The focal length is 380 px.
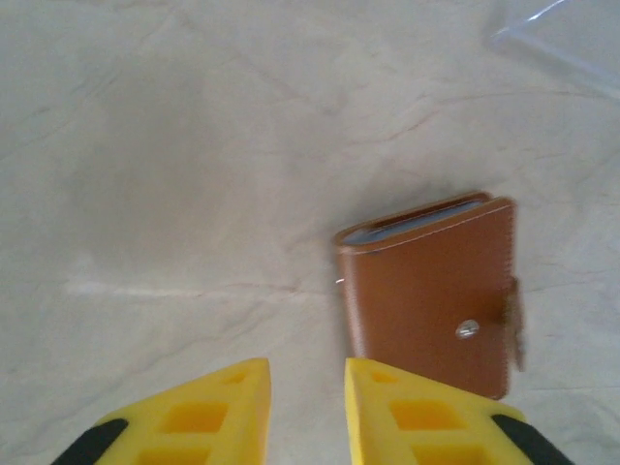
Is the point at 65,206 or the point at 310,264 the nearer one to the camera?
the point at 65,206

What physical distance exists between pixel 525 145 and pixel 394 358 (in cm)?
11.1

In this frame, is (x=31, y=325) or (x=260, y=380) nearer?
(x=260, y=380)

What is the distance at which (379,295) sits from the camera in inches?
5.55

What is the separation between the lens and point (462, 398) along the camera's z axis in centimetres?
6.9

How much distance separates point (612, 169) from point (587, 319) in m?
0.094

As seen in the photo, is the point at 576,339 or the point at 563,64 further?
the point at 576,339

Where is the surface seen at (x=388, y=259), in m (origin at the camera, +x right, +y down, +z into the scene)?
(0.030, 0.009, 0.137)

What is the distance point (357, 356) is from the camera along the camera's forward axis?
6.04 inches

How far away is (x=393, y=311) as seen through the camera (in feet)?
0.476

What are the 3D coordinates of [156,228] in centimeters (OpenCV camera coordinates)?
(-4.9, -0.2, 12.5)

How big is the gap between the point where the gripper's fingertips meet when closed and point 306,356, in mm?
73

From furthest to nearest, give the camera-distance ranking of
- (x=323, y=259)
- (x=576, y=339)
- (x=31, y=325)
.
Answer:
(x=576, y=339) > (x=323, y=259) > (x=31, y=325)

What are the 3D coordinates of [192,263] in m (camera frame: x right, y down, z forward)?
(-0.039, 0.011, 0.133)

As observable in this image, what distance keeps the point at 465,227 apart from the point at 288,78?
84 millimetres

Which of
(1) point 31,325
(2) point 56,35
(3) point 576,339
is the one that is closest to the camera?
(2) point 56,35

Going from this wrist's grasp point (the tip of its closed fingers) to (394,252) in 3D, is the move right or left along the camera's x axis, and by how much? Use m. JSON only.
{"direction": "right", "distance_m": 0.031}

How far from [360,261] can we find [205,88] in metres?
0.076

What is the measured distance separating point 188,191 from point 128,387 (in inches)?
3.02

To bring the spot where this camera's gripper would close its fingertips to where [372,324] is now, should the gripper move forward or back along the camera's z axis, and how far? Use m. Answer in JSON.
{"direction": "forward", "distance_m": 0.052}

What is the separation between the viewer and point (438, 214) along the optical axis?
0.493 feet

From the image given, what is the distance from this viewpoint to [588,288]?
221 mm

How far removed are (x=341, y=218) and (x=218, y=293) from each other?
5.4 cm

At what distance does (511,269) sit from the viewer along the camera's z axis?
0.159m

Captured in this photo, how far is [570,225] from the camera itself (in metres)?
0.198

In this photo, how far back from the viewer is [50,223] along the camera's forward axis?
0.372 feet

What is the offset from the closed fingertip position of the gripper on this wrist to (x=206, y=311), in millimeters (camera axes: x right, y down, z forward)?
(-37, -6, 48)
